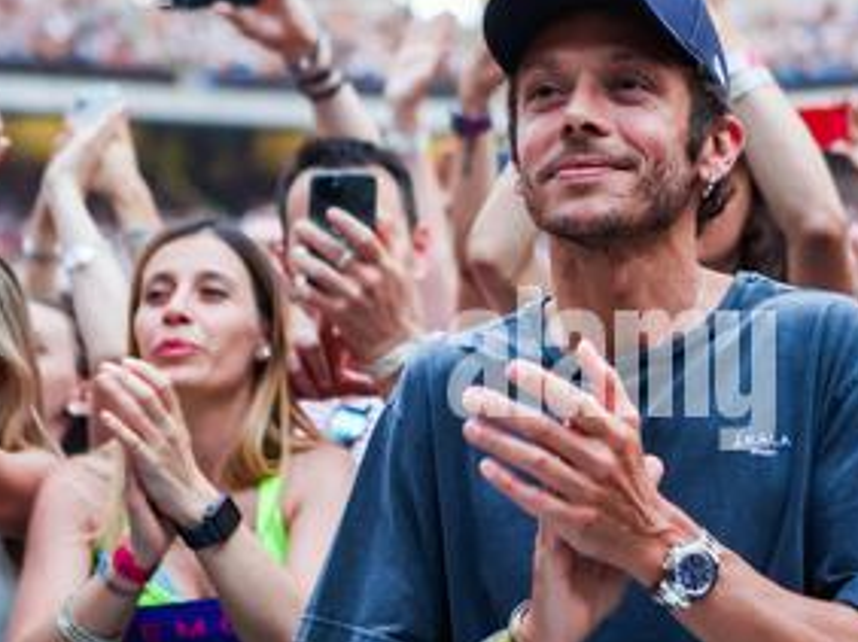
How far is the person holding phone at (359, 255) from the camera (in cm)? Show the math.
Edge pixels: (342, 136), (359, 391)
Physical size across the view ~ 37.7 cm
Size in the image = sqrt((359 - 342)**2 + (391 - 136)**2) = 256 px
Focal length ~ 1970 px
Depth = focal length * physical size / size in the image = 1970 * 37.7 / 256 = 290.1 cm
